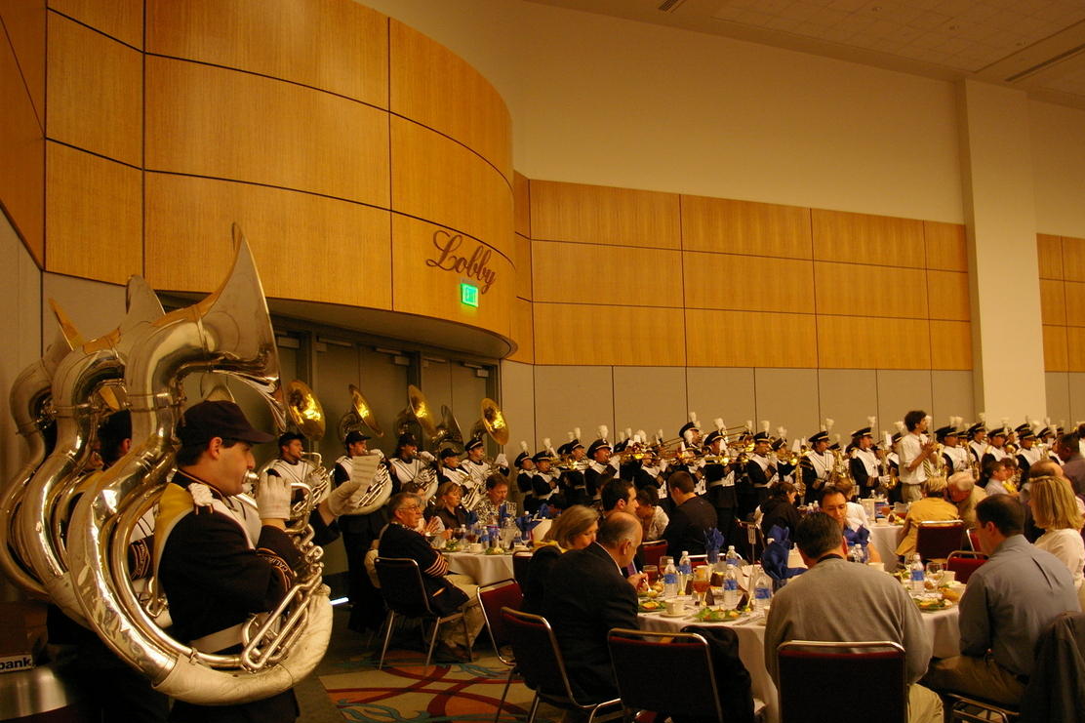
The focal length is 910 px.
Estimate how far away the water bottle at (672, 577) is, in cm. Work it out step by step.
Opposite edges: (670, 558), (669, 598)
Actual span ≈ 21.7 cm
Apparent span = sqrt((670 - 669)^2 + (598 - 558)^2) = 40 px
Depth = focal length * actual span / apparent span = 910 * 21.7 / 40 = 493.7 cm
